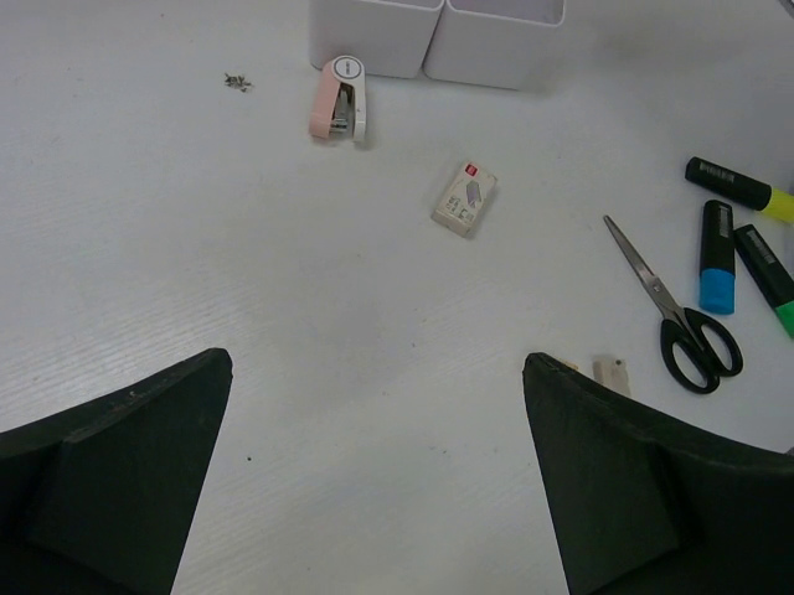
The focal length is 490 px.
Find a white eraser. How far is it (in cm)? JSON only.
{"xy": [459, 210], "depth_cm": 35.6}
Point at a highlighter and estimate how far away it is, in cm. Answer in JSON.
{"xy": [773, 279], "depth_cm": 39.4}
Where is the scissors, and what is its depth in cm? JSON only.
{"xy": [685, 322], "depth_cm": 37.3}
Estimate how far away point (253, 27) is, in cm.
39.3
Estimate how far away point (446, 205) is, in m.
0.355
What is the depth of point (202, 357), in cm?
13.4
